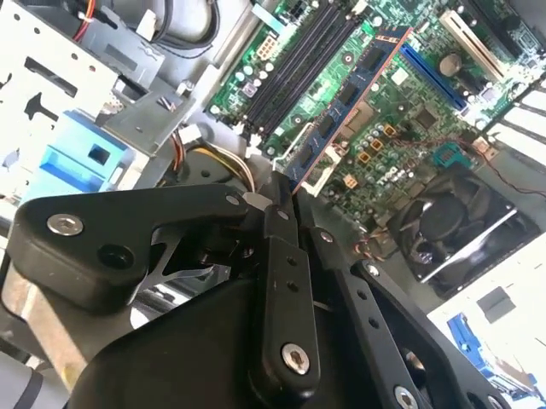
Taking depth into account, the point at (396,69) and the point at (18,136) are twelve inches apart.
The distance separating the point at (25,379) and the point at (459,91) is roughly twenty-two inches.
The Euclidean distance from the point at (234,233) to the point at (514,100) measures fourteen inches.
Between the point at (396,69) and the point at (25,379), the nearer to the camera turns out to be the point at (396,69).
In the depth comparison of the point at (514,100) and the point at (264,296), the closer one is the point at (264,296).
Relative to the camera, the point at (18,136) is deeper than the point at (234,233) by four inches.
